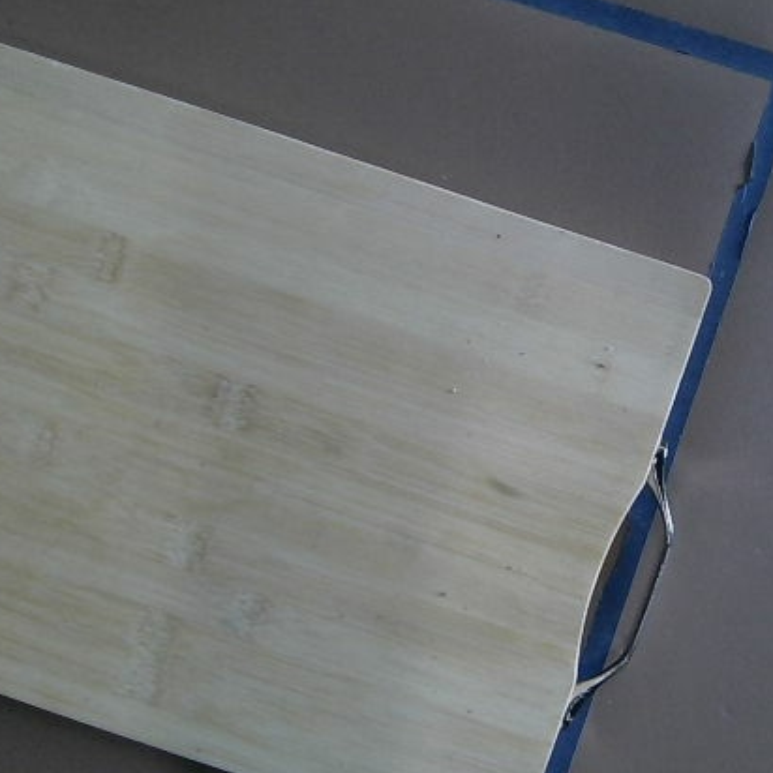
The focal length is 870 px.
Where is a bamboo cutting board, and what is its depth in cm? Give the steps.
Location: (289, 423)
Opposite edges: (118, 732), (313, 148)
Span in pixels = sqrt((313 - 118)^2 + (732 - 148)^2) = 616 px
Actual span ≈ 24.0 cm
Depth = focal length * actual span / span in pixels = 870 * 24.0 / 616 = 33.9 cm
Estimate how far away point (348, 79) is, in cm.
33.6
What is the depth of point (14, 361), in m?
0.334
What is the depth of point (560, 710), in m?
0.337
